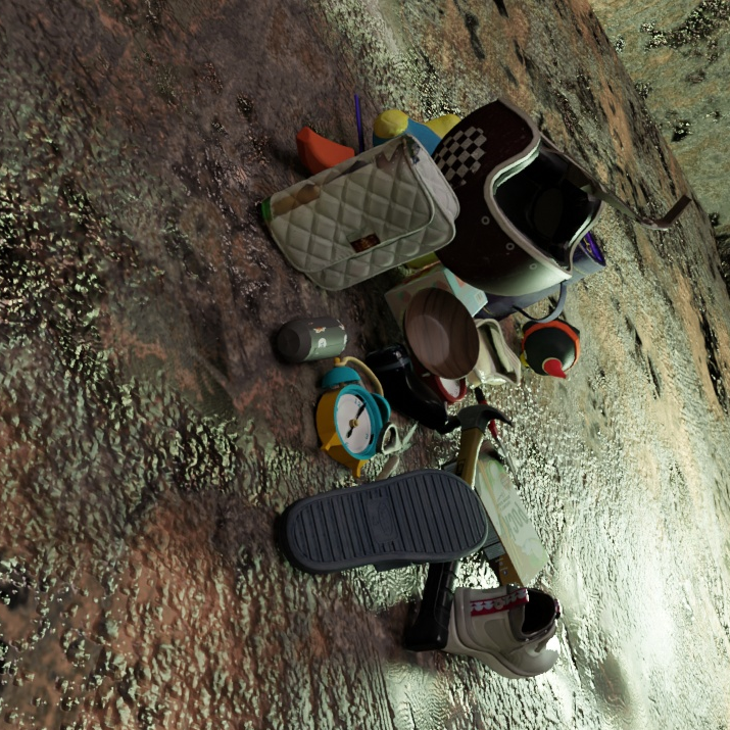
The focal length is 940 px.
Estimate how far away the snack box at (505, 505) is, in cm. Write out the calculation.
Edge pixels: (480, 449), (535, 580)
Actual span across the line of sight ~ 18.9 cm
Apparent span = sqrt((535 - 480)**2 + (580 - 449)**2) = 142 px
Depth = focal length * actual span / apparent span = 940 * 18.9 / 142 = 125.1 cm
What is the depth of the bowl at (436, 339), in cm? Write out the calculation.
Edge pixels: (440, 288), (441, 377)
Actual span across the line of sight ~ 11.0 cm
Apparent span = sqrt((441 - 440)**2 + (377 - 288)**2) = 89 px
Depth = focal length * actual span / apparent span = 940 * 11.0 / 89 = 116.2 cm
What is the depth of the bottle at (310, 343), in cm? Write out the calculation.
Edge pixels: (273, 346), (347, 333)
Actual span across the line of sight ~ 8.2 cm
Apparent span = sqrt((347 - 273)**2 + (346 - 333)**2) = 75 px
Depth = focal length * actual span / apparent span = 940 * 8.2 / 75 = 102.8 cm
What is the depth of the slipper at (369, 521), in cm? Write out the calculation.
Edge pixels: (277, 530), (485, 511)
Actual span across the line of sight ~ 22.0 cm
Apparent span = sqrt((485 - 277)**2 + (530 - 511)**2) = 209 px
Depth = focal length * actual span / apparent span = 940 * 22.0 / 209 = 98.9 cm
